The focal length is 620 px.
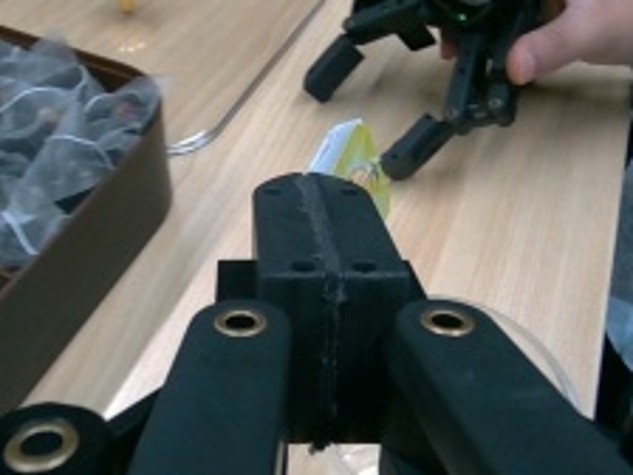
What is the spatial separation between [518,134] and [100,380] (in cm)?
28.7

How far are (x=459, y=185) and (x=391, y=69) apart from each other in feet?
0.374

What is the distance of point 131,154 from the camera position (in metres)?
0.265

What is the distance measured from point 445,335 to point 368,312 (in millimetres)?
15

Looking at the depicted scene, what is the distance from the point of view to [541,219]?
1.145 ft

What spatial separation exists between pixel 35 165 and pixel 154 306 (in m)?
0.084

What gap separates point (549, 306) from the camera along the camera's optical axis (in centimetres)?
31.1

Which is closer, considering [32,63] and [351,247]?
[351,247]

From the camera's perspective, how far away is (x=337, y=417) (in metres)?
0.092

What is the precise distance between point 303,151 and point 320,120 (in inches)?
1.25

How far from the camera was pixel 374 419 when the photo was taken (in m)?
0.093

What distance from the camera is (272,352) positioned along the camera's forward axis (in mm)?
73

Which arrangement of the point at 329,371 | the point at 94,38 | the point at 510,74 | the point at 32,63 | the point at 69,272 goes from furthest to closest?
the point at 94,38 → the point at 510,74 → the point at 32,63 → the point at 69,272 → the point at 329,371

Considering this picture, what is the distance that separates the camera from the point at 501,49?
0.320 m

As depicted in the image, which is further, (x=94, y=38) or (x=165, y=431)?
(x=94, y=38)

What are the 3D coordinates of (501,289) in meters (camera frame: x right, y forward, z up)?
(0.092, 0.315, -0.026)

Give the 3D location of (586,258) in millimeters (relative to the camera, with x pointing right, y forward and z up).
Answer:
(140, 334, -11)

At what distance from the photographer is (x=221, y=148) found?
1.197ft

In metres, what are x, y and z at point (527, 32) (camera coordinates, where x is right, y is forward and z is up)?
(0.106, 0.320, 0.104)

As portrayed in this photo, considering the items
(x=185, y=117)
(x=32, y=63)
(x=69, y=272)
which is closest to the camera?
(x=69, y=272)

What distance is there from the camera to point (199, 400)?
6.4 centimetres

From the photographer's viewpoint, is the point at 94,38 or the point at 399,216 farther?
the point at 94,38
